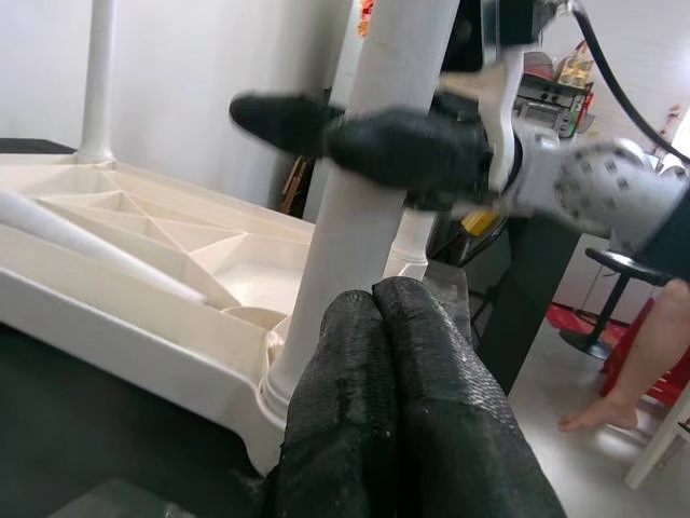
Q: Please report the distance between the lens and the point at (173, 321). Measure in mm.
A: The point at (173, 321) sits about 240 mm away.
Q: Please report the distance between the lens and the point at (214, 295). Measure in mm.
A: The point at (214, 295) sits about 288 mm away.
Q: Please report the distance between the lens and the point at (244, 275). Measure in mm.
A: The point at (244, 275) sits about 404 mm away.
Q: Please report the distance between the lens and the point at (307, 389). Measure in mm.
A: The point at (307, 389) sits about 67 mm away.
Q: Please report the distance between the lens and the point at (137, 461). Measure in mm.
A: The point at (137, 461) sits about 209 mm away.
Q: Please report the distance between the lens and the point at (116, 255). Measure in mm.
A: The point at (116, 255) sits about 280 mm away.
Q: I'd like the distance from the camera to the point at (301, 424). Measure in mm.
A: The depth is 63 mm.
